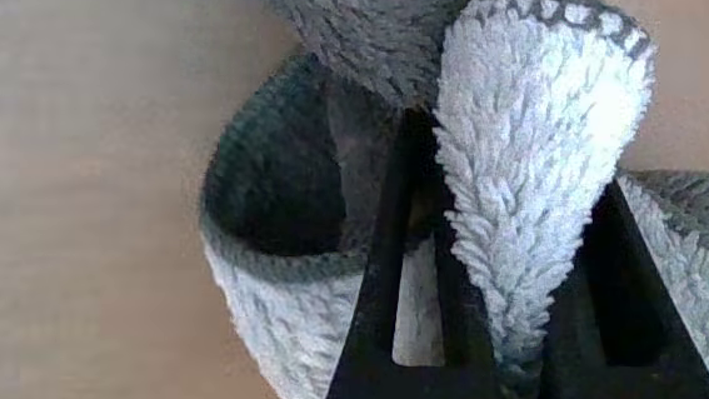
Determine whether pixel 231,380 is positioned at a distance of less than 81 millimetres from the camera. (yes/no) No.
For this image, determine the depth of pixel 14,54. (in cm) About 16.5 centimetres.
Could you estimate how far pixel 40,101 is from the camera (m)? About 0.167 metres.
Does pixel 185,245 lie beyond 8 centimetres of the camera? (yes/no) Yes.
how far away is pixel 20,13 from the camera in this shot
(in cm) About 16.4 centimetres.
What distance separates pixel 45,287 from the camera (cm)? About 17.0 centimetres.
